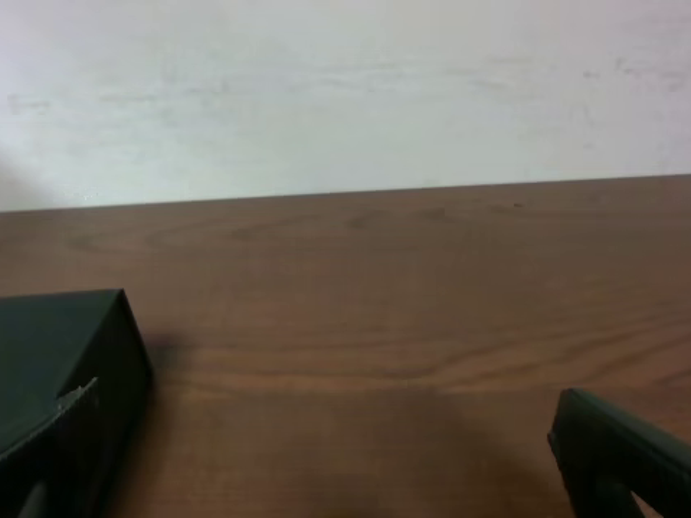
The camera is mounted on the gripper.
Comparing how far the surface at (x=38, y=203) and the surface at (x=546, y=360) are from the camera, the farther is the surface at (x=38, y=203).
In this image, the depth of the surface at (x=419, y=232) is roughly 51.7 centimetres.
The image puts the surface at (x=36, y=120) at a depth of 57.3 centimetres.
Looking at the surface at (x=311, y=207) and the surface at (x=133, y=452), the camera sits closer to the surface at (x=133, y=452).
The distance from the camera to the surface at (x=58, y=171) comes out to 60.8 centimetres.
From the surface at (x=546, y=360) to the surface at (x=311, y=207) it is 34.0 centimetres.
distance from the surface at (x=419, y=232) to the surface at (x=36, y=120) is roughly 50.0 centimetres
